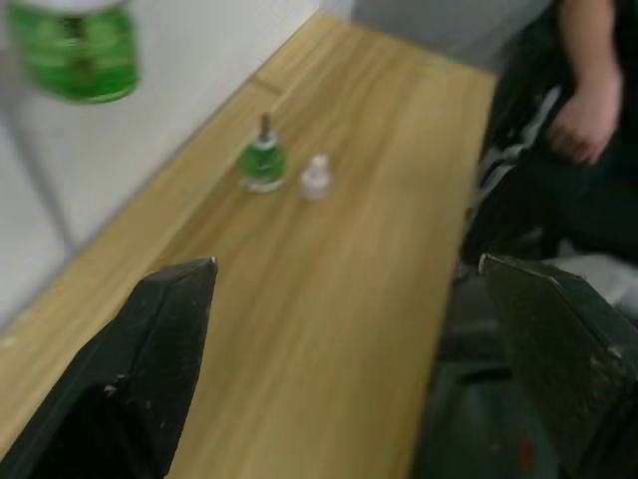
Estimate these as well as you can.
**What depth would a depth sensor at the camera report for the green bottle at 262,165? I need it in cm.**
roughly 37.6 cm

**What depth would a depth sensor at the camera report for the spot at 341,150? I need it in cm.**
roughly 44.3 cm

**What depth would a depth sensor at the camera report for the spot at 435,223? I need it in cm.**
roughly 39.5 cm

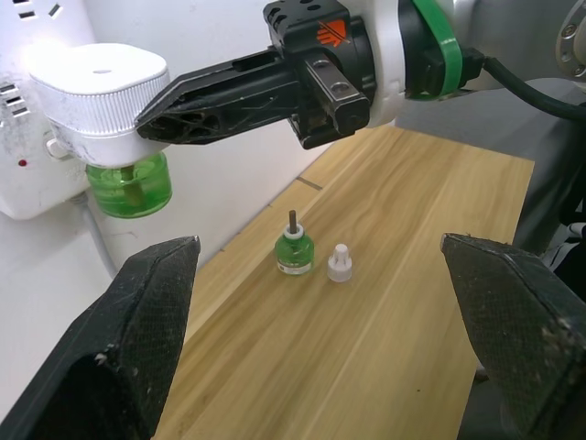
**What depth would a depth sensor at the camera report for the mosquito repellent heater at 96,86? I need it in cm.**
roughly 15.2 cm

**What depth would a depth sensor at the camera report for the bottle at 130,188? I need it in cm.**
roughly 19.1 cm

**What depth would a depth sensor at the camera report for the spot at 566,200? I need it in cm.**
roughly 84.5 cm

